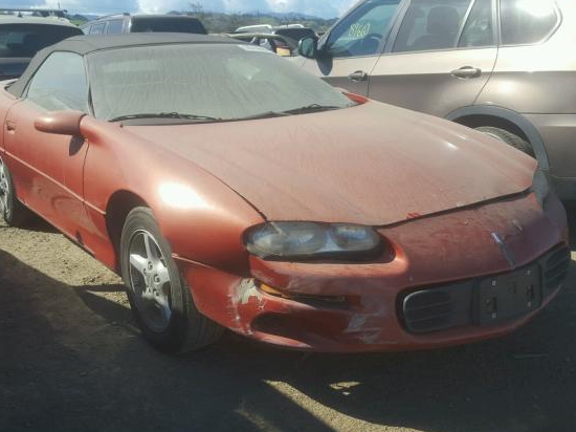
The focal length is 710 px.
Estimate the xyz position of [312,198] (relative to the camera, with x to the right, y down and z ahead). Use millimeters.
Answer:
(94, -66, 2690)

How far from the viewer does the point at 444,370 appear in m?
2.98

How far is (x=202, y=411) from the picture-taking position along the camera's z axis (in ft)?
8.76

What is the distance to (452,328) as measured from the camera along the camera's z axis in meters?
2.60

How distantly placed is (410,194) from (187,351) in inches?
45.3

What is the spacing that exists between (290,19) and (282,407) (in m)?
30.6

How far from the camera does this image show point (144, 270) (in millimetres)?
3126

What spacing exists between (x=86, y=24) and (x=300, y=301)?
13452 mm

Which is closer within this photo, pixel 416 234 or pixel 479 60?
pixel 416 234

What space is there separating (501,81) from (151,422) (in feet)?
10.2

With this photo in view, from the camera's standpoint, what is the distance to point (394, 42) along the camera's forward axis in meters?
5.31

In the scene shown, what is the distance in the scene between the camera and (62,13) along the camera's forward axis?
11.0 meters

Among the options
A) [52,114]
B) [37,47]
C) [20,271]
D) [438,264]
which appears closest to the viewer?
[438,264]

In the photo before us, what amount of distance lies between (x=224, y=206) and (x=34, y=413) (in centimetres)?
105

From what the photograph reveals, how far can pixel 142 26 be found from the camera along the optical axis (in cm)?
1124

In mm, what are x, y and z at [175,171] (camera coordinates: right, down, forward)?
(-456, -180, 2864)

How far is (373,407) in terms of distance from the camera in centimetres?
272

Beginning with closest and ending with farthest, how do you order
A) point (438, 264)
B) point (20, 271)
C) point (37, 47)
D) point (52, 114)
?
point (438, 264) → point (52, 114) → point (20, 271) → point (37, 47)

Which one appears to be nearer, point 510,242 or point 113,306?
point 510,242

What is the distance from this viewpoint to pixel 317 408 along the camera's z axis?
2707 millimetres

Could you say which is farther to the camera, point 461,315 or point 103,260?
point 103,260

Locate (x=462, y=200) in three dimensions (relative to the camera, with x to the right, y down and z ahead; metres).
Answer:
(0.70, -0.06, 2.82)

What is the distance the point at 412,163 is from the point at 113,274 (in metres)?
1.92
